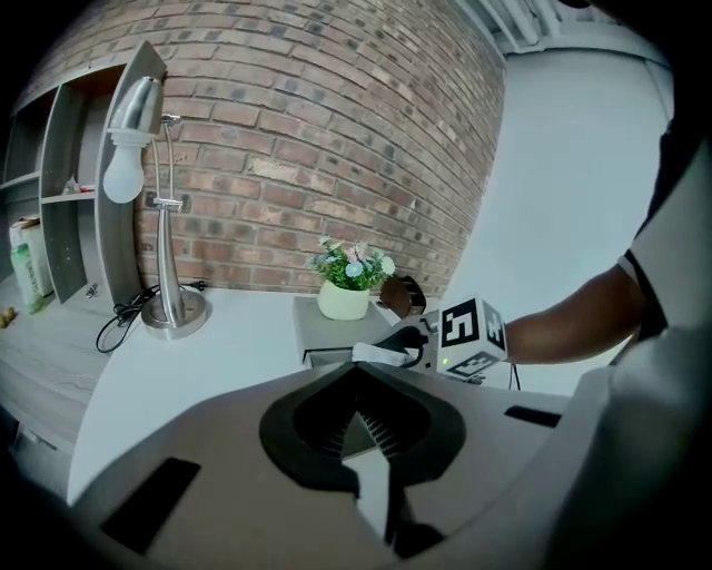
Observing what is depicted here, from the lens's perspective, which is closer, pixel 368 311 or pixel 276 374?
pixel 276 374

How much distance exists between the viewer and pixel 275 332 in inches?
13.97

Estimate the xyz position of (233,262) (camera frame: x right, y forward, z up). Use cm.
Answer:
(-33.6, 41.0, 5.5)

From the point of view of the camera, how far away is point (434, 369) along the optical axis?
0.654 feet

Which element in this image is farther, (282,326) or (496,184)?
(496,184)

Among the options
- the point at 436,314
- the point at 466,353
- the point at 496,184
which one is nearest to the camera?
the point at 466,353

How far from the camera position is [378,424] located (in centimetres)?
7.6

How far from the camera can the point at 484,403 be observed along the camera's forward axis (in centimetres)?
4.7

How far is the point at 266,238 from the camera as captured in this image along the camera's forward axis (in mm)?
427

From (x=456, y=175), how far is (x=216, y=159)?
2.900 feet

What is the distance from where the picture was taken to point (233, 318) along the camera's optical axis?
340 millimetres

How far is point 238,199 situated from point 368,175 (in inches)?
14.85

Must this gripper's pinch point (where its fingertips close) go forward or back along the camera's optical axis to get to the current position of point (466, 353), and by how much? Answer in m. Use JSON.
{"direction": "forward", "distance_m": 0.038}

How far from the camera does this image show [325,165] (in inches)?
15.91

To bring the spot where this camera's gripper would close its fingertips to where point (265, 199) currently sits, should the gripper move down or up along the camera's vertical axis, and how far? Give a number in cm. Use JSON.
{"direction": "up", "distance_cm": 26.6}

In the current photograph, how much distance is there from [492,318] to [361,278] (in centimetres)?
25.5

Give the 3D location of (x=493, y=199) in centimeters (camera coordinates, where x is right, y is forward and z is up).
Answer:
(78.8, 73.0, 46.4)

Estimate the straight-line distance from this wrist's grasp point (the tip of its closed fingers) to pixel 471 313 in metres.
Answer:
0.136

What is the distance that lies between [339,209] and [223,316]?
0.427 meters

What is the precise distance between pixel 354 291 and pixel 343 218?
251mm

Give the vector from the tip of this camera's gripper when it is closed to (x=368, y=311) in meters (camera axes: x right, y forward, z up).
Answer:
(0.036, 0.366, -0.031)

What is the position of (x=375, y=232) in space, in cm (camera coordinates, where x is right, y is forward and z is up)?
(7.7, 57.3, 17.5)

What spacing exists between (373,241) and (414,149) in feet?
1.204

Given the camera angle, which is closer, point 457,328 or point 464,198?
point 457,328

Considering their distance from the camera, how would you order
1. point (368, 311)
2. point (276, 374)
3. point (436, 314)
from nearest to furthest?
point (436, 314) < point (276, 374) < point (368, 311)

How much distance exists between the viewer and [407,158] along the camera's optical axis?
1.610 ft

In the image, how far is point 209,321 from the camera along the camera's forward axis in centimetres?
30.4
